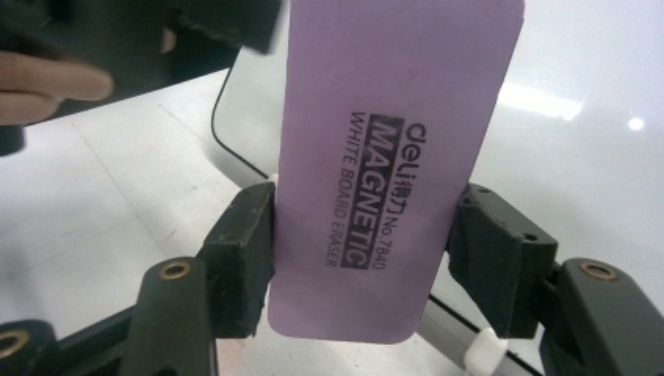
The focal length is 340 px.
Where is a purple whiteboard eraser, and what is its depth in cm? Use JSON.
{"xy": [400, 61], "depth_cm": 7.3}
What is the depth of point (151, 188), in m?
0.302
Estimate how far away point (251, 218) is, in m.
0.078
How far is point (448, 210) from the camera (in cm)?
9.1
